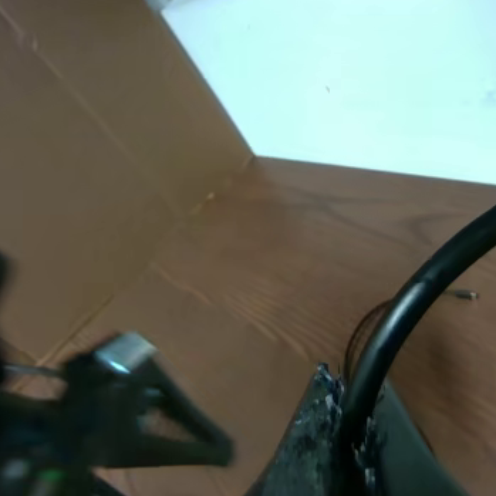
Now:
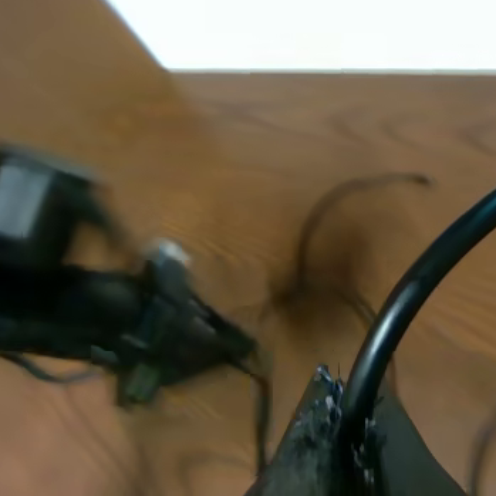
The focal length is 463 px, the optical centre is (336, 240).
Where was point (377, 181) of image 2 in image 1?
[449, 289]
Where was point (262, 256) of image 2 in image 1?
[328, 350]
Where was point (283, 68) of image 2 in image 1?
[364, 167]
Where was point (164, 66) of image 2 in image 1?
[253, 151]
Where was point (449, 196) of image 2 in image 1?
out of view
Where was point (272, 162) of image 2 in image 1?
[346, 257]
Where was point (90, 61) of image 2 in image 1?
[191, 146]
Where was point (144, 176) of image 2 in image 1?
[224, 254]
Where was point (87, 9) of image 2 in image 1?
[197, 102]
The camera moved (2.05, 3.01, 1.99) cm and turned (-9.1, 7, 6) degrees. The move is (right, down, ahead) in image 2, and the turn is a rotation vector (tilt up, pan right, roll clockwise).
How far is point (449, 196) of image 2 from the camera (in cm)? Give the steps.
Same point in image 1: out of view, so can't triangulate
Estimated depth ≈ 51.1 cm
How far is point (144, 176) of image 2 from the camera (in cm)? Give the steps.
Same point in image 1: (224, 254)
Lens distortion: small
With the camera's turn undone = (224, 254) rotated by (9.1, -7, -6) degrees = (159, 195)
Disparity in y = 195 − 176 = 19 px
Pixels from centre = 195 − 240 = -45 px
Depth = (focal length × move down − pixels from centre × move ahead) / disparity = (463 × 3.01 − (-45) × 1.99) / 19 = (1393.63 − (-89.55)) / 19 = 1483.18 / 19 = 78.1 cm
